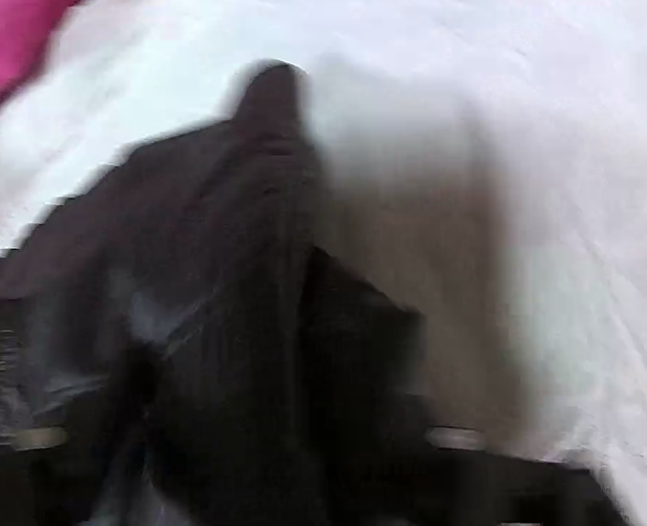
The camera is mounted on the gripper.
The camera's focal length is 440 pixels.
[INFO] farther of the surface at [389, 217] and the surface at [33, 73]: the surface at [33, 73]
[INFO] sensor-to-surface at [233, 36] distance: 33.6 cm
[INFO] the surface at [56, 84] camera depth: 46.7 cm
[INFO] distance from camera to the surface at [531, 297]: 15.5 cm
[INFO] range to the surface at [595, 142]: 15.9 cm
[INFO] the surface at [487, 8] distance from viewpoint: 21.1 cm
